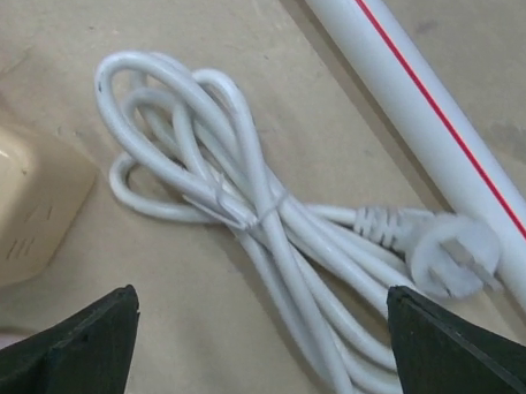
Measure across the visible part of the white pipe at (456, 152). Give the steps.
True size ≈ 2.4 cm
Endpoints: (428, 172), (479, 136)
Apparent size = √((479 − 428)² + (172 − 136)²) = 62 px
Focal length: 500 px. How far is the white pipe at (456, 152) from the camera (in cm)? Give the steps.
Distance from the camera = focal length × true size / apparent size = 500 × 2.4 / 62 = 19.4 cm
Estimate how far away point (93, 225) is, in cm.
21.3
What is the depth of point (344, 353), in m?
0.198
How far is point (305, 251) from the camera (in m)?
0.194
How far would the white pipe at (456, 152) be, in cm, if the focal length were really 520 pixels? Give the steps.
Distance from the camera = focal length × true size / apparent size = 520 × 2.4 / 62 = 20.1 cm
